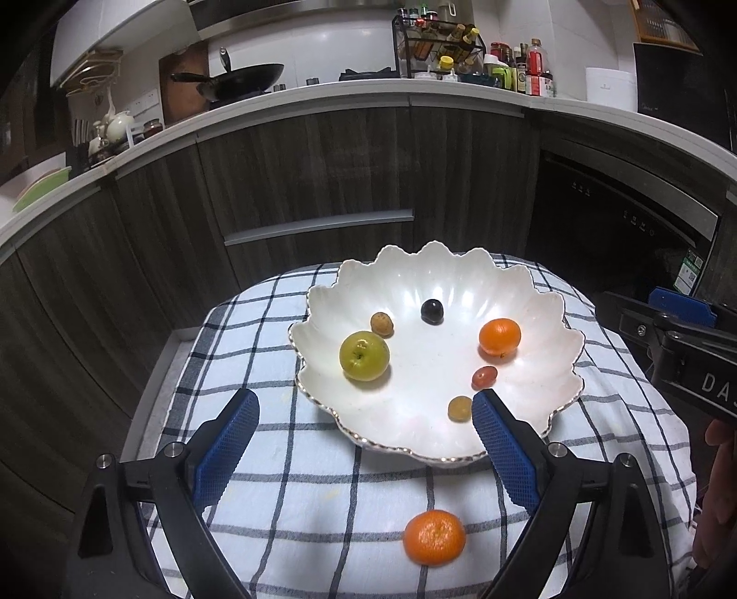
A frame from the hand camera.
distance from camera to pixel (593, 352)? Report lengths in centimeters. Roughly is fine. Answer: 27 cm
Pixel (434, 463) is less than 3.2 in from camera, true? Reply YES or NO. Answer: NO
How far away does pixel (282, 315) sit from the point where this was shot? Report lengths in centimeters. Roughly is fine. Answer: 38 cm
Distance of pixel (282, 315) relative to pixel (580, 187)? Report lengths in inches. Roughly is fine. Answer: 29 in
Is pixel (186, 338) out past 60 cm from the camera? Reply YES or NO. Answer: YES
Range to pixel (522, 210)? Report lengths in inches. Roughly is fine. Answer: 31 in
